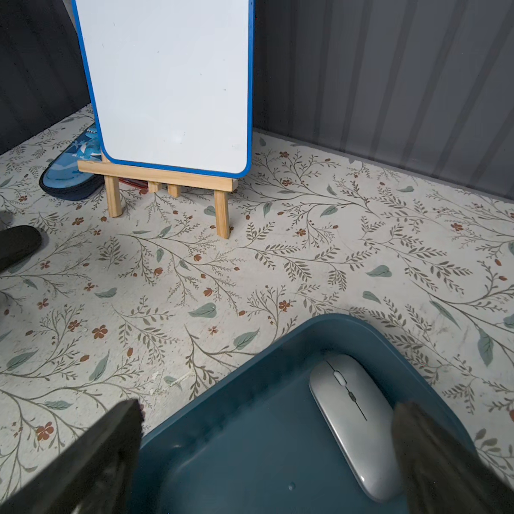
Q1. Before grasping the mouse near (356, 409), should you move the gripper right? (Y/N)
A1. Y.

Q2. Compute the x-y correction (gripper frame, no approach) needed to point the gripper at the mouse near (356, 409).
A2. Right by 7.3 centimeters, down by 14.0 centimeters.

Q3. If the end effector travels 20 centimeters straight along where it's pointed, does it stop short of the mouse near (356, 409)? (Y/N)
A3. N.

